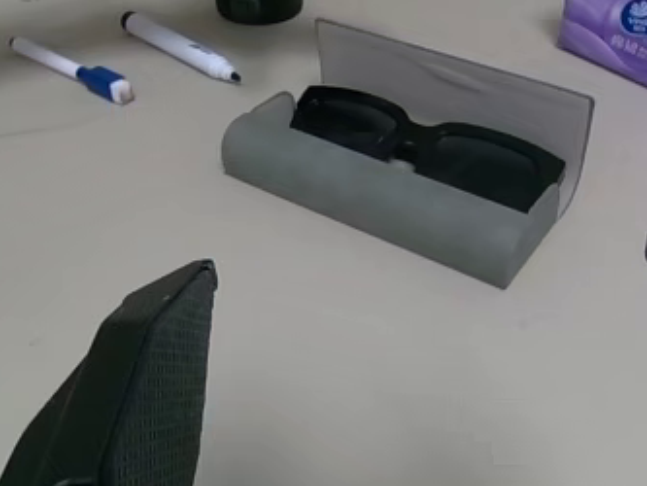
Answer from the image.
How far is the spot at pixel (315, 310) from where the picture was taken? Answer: 313 mm.
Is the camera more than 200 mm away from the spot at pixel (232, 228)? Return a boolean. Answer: True
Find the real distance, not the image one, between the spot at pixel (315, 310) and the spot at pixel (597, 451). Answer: 121 mm.
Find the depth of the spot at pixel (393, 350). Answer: 295 mm.
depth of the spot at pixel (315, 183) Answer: 350 mm.
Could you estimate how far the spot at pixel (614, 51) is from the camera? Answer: 460 mm.
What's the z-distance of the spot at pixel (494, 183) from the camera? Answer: 345 mm.
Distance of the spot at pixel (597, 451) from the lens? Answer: 255 mm.
